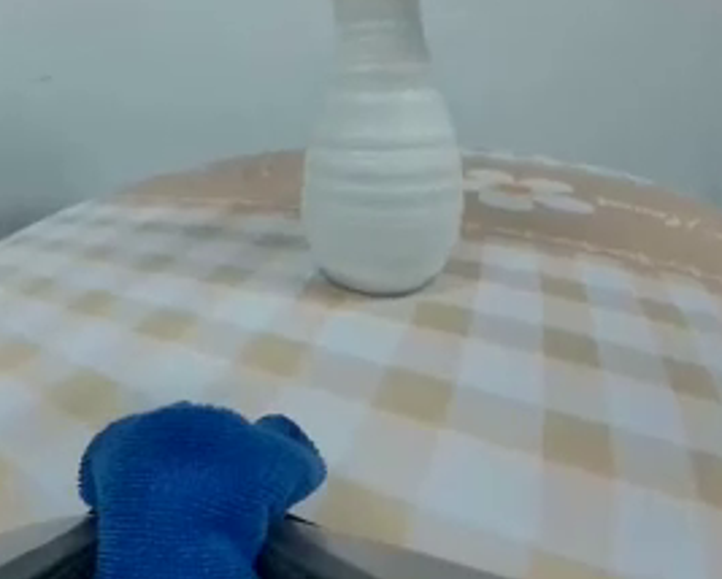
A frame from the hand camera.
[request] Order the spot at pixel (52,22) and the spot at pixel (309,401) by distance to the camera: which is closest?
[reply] The spot at pixel (309,401)
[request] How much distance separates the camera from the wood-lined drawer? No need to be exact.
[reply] Wood-lined drawer not found
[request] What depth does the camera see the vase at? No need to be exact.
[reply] 22 cm
